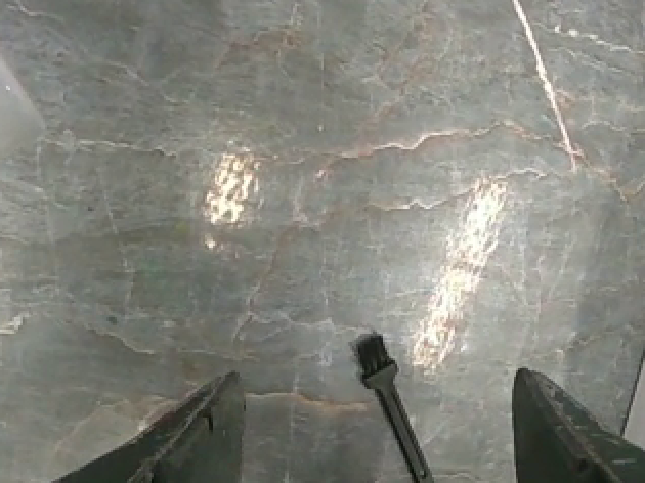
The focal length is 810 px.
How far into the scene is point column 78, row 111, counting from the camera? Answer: about 225 millimeters
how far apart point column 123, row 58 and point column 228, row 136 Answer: about 36 millimeters
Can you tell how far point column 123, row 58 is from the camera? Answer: about 226 millimeters
